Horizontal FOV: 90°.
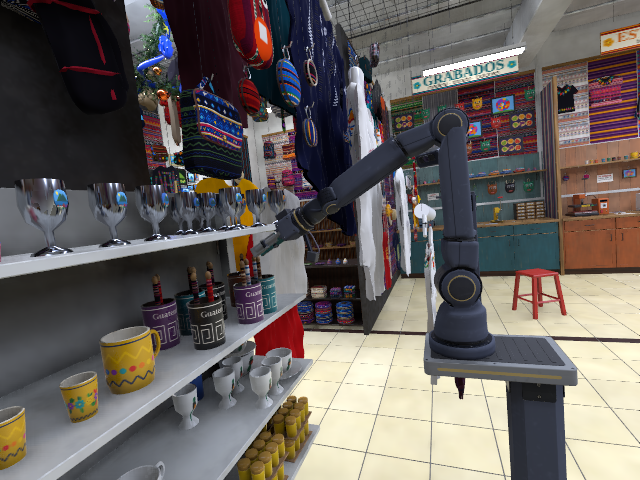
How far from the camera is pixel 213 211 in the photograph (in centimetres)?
91.6

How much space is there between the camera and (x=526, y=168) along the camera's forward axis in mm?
5418

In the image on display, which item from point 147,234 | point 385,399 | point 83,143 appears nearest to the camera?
point 147,234

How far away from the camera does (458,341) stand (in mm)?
649

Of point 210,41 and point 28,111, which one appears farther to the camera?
point 210,41

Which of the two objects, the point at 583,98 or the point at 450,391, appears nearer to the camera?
the point at 450,391

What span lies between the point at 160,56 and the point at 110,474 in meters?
3.35

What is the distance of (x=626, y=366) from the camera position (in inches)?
90.56

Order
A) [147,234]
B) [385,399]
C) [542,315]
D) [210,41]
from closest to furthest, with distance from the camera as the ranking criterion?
[147,234] → [210,41] → [385,399] → [542,315]

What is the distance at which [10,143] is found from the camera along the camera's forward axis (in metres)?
0.88

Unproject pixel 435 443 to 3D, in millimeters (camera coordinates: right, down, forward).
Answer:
(630, 1110, 1755)

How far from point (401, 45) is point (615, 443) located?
531.1 centimetres

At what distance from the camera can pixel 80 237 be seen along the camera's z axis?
750 millimetres

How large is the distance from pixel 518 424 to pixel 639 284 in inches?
197.86

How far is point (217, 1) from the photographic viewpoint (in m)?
1.46

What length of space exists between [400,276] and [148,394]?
5692mm

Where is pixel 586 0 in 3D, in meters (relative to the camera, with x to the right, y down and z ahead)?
(3.582, -3.219, 4.326)

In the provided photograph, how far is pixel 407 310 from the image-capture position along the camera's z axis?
157.48 inches

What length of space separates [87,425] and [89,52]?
37.54 inches

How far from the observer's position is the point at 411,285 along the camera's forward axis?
5.21 metres

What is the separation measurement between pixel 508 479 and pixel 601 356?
1.63 m

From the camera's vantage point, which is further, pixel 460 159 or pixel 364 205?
pixel 364 205

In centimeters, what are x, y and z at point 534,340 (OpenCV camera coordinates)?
(46.0, 21.6, 69.1)
